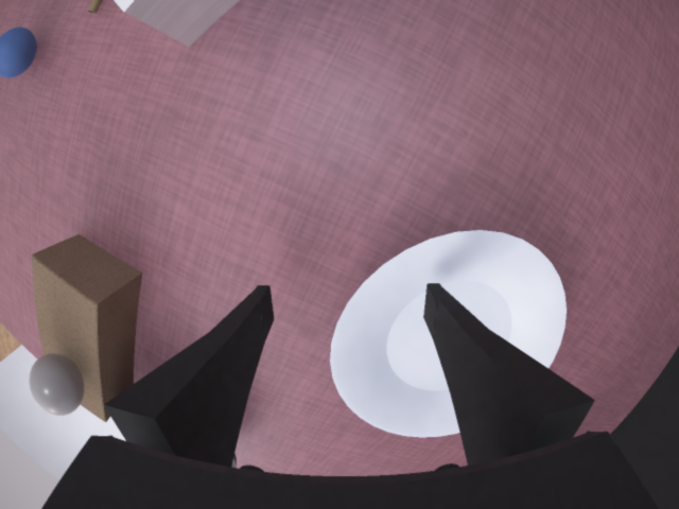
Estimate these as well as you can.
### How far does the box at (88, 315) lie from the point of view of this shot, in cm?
That's 12.4 centimetres.

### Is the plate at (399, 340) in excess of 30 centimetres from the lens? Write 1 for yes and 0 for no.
0

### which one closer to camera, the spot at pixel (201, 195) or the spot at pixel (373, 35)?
The spot at pixel (373, 35) is nearer.

